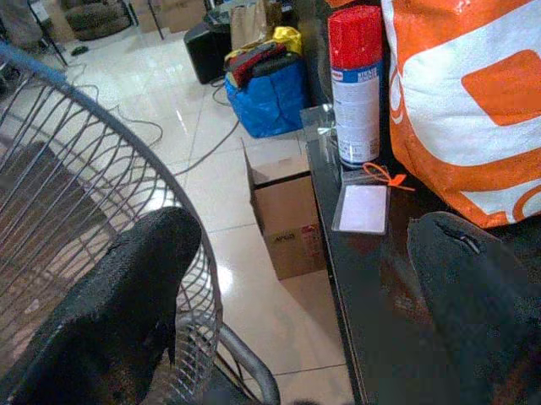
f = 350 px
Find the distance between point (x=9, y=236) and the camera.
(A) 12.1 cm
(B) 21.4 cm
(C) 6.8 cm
(B) 21.4 cm
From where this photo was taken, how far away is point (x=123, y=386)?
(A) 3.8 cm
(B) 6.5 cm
(B) 6.5 cm
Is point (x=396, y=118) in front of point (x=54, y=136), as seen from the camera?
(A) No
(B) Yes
(A) No
